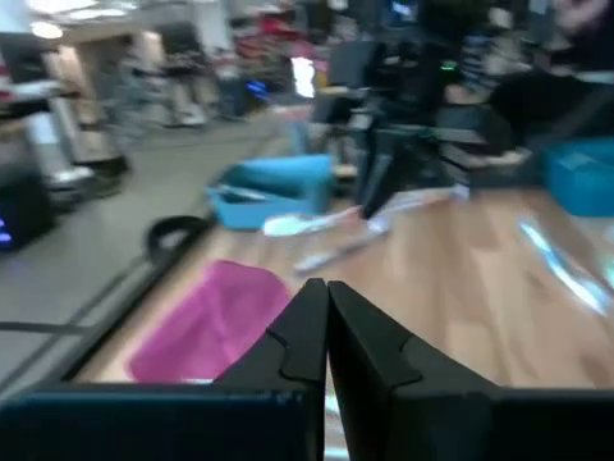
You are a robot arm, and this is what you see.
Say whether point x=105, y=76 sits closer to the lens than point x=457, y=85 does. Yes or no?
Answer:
no
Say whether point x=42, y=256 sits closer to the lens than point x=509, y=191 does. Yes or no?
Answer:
no
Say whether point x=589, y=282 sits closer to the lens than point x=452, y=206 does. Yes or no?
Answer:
yes
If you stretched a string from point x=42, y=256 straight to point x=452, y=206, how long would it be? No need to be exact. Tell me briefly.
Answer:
The distance separating point x=42, y=256 and point x=452, y=206 is roughly 334 cm.
